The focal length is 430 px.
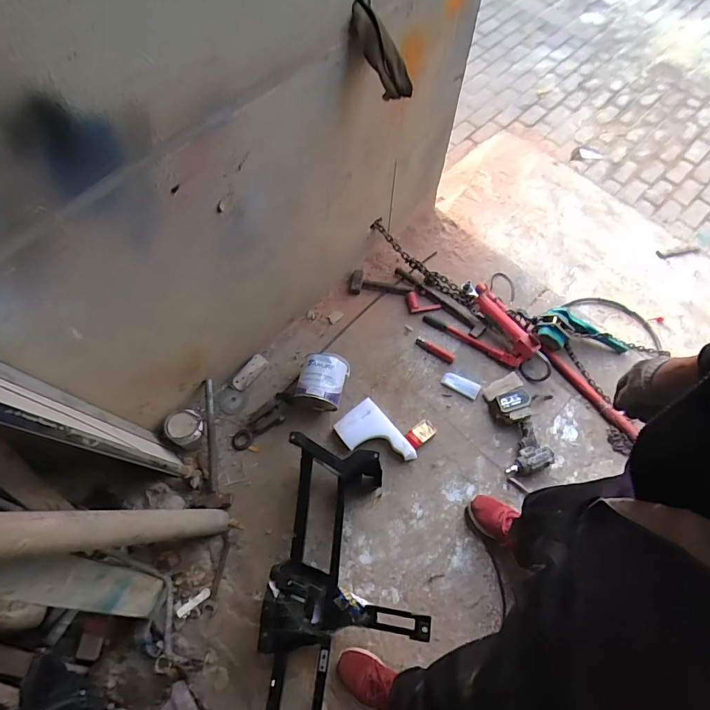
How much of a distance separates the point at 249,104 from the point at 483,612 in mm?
1416

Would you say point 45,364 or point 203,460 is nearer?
point 45,364

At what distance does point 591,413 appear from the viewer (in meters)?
1.467

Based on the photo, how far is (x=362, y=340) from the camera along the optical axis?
1.585m

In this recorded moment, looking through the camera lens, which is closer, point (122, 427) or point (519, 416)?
point (122, 427)

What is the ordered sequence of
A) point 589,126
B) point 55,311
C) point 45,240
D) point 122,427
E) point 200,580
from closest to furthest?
point 45,240 → point 55,311 → point 122,427 → point 200,580 → point 589,126

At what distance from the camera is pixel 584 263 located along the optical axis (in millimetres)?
1805

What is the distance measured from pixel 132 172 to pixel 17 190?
18.0 centimetres

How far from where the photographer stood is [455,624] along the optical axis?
3.996ft

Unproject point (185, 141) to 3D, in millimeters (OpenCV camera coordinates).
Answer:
(-314, -395, 793)

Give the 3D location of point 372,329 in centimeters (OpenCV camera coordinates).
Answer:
(6.4, -9.5, 158.6)

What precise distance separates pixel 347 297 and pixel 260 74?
0.924 meters

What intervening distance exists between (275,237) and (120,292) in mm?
482

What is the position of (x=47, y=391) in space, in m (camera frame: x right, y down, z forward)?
(-0.633, 0.076, 0.878)

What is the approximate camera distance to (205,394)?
4.598 ft

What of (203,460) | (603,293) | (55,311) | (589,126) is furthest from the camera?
(589,126)

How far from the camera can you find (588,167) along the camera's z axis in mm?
2161

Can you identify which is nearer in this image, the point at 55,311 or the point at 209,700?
the point at 55,311

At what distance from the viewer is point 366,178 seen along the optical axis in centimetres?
138.2

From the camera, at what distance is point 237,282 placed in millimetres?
1259

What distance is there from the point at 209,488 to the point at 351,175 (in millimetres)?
1082

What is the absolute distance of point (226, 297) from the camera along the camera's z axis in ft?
4.132

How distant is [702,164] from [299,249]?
2.179 m
